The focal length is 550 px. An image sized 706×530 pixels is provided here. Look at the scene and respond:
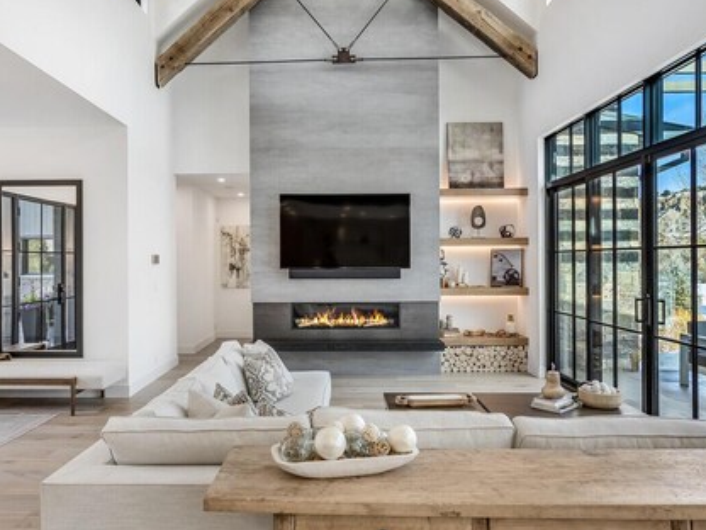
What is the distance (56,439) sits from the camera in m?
4.11

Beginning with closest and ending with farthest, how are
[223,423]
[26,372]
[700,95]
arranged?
1. [223,423]
2. [700,95]
3. [26,372]

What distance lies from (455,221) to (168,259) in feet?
11.8

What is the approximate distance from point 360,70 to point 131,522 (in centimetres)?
570

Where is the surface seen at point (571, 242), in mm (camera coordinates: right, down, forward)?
(2226, -240, 5765)

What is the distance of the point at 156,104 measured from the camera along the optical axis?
6195 mm

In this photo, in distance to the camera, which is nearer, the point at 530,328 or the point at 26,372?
the point at 26,372

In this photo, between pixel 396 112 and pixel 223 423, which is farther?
pixel 396 112

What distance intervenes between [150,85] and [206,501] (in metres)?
5.60

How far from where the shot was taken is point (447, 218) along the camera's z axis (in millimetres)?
6938

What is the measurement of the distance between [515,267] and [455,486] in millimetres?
5641

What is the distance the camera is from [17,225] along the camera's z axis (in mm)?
5333

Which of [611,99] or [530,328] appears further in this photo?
[530,328]

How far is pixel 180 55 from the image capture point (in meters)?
6.19

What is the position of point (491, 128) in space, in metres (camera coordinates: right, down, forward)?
(1.70, -1.70, 6.87)

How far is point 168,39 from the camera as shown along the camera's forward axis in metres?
6.33

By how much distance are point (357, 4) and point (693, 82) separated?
3941 mm

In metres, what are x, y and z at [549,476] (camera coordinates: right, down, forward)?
(0.54, 0.58, 1.56)

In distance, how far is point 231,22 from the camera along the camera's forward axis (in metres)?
6.24

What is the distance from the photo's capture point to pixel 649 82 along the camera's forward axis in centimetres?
425

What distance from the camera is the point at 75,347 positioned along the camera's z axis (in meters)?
5.44

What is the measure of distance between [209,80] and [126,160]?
2.00 meters

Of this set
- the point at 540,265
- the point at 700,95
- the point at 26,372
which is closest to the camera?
the point at 700,95
